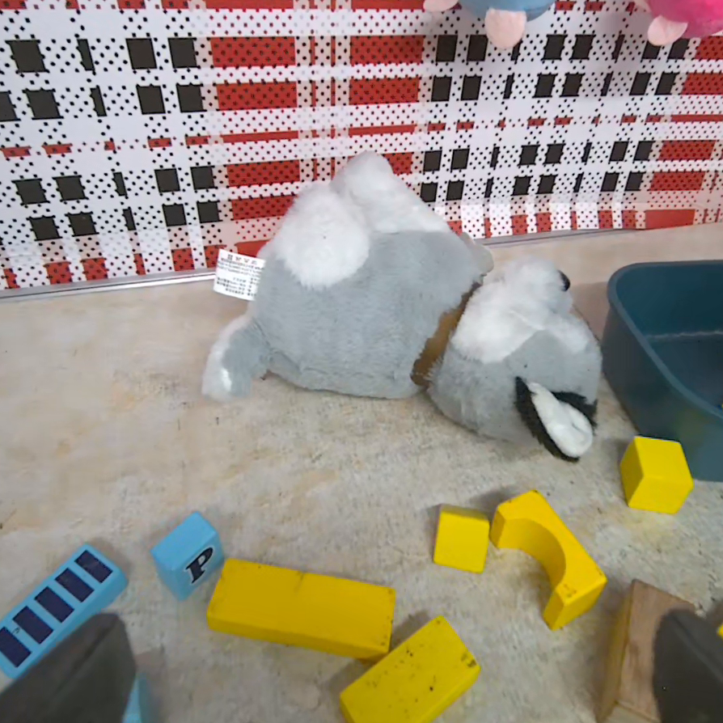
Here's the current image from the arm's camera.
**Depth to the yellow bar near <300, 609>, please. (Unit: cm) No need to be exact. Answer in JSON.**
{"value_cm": 27}

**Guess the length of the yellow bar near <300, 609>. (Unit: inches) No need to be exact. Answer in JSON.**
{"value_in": 4}

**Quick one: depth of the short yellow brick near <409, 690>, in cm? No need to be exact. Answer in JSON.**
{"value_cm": 25}

